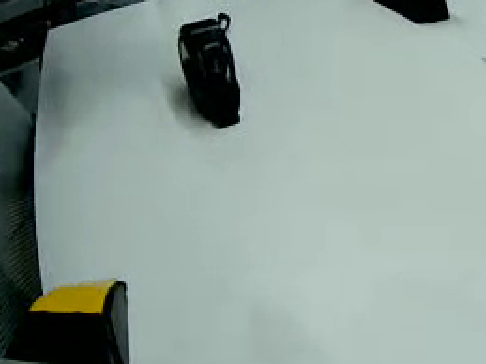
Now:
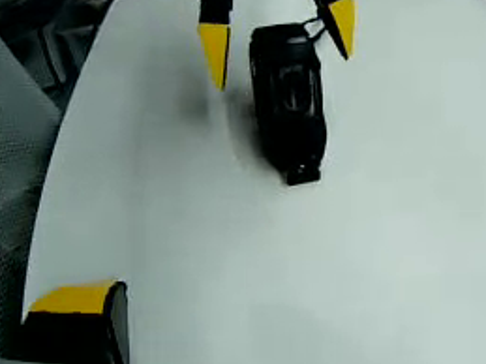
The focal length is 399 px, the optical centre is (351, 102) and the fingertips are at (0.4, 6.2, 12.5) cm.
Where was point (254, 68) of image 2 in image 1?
[183, 54]
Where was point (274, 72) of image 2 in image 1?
[200, 49]
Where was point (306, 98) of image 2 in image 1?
[224, 63]
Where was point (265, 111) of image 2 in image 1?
[197, 81]
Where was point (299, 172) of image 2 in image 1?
[225, 119]
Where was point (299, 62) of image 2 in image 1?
[216, 41]
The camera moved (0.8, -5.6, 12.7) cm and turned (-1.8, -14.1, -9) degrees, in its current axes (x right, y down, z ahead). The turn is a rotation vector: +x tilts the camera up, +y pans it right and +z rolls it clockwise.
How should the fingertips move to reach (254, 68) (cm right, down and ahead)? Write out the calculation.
Match in image 1: (183, 54)
Lens distortion: too large to triangulate
Depth ≈ 27.8 cm
Right of the camera = (x − centre x) × depth / focal length = (254 − 351) × 27.8 / 399 = -6.8 cm
Down from the camera = (y − centre y) × depth / focal length = (68 − 102) × 27.8 / 399 = -2.4 cm
Offset = (right, down, depth) − fingertips = (-6.8, -2.4, 27.8) − (0.4, 6.2, 12.5) = (-7.2, -8.6, 15.3) cm
Between the fingers? no
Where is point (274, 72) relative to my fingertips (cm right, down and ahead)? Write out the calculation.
Match in image 1: (200, 49)
Lens distortion: too large to triangulate
Depth ≈ 25.3 cm
Right of the camera = (x − centre x) × depth / focal length = (274 − 351) × 25.3 / 399 = -4.9 cm
Down from the camera = (y − centre y) × depth / focal length = (72 − 102) × 25.3 / 399 = -1.9 cm
Offset = (right, down, depth) − fingertips = (-4.9, -1.9, 25.3) − (0.4, 6.2, 12.5) = (-5.3, -8.1, 12.8) cm
Between the fingers? no
